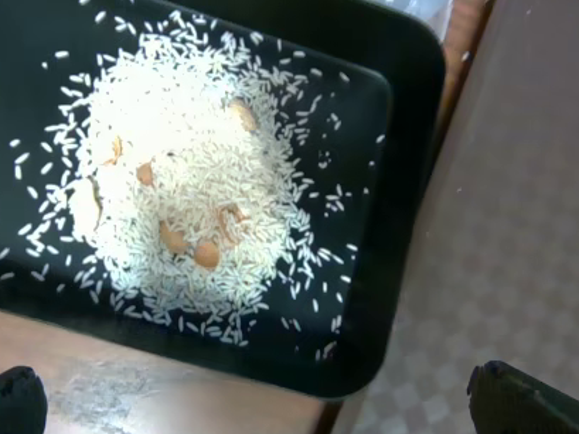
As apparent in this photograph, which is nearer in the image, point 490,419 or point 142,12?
point 490,419

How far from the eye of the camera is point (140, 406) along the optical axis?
0.216m

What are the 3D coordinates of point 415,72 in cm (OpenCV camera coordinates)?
(6.6, -7.7, 25.1)

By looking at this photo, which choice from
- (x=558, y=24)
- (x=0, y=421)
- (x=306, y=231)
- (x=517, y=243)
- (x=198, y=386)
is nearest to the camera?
(x=0, y=421)

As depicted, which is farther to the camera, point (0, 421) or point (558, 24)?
point (558, 24)

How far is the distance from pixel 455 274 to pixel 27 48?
25.7 centimetres

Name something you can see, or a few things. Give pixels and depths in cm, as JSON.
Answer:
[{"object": "black tray", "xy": [375, 255], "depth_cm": 23.7}]

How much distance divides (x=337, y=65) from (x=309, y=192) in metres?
0.077

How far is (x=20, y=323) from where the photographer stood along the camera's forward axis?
0.211 metres

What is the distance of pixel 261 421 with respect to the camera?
0.227 metres

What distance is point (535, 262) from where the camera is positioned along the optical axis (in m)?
0.269

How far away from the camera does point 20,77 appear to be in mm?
227

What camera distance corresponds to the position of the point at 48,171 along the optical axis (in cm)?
22.2

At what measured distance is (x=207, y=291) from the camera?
0.745ft

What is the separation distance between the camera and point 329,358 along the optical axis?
235mm

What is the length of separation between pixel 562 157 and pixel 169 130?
0.752 feet

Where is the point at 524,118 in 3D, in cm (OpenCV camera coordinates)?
(13.8, -5.9, 28.4)
